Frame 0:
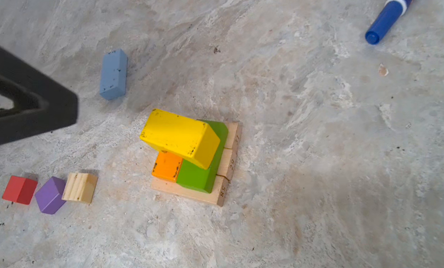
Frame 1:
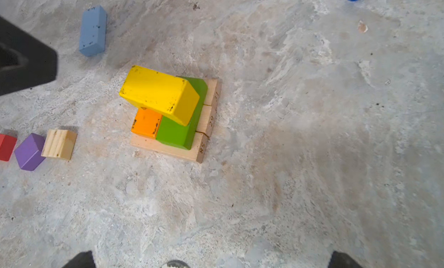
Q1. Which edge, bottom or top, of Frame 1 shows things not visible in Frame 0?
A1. bottom

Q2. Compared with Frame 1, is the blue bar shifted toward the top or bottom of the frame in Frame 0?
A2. bottom

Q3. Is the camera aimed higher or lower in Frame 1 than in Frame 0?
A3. lower

